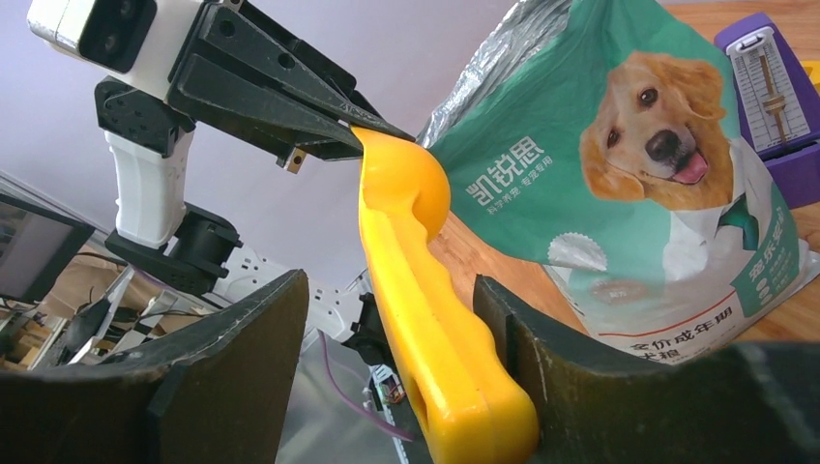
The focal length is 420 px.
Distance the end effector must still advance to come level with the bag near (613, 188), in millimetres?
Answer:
About 142 mm.
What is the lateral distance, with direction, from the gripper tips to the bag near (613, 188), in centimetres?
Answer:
16.2 cm right, roughly.
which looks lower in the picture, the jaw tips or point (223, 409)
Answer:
In the picture, point (223, 409) appears lower than the jaw tips.
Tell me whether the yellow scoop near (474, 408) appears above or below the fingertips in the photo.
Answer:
In the photo, the yellow scoop near (474, 408) is below the fingertips.
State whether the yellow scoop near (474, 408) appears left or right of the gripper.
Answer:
I'd say right.
